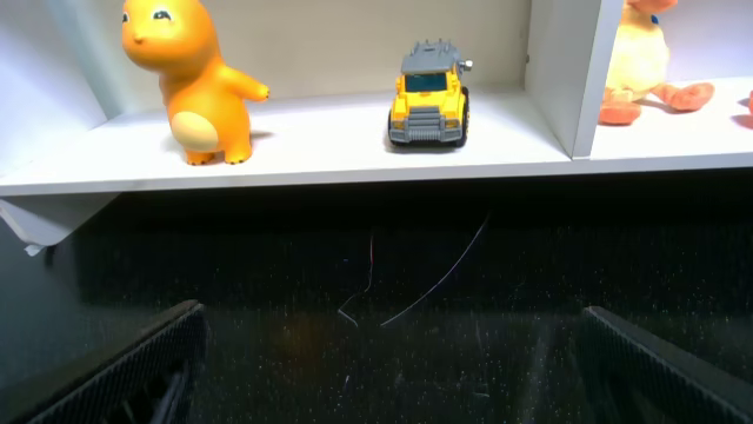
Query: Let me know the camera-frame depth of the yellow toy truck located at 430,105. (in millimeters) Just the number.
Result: 284
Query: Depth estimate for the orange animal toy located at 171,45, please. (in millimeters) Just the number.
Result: 273
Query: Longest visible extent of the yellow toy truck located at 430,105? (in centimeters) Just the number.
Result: 7.8
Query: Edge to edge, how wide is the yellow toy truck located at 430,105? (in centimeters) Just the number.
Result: 5.5
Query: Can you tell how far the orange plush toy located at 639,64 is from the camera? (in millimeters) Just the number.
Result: 307
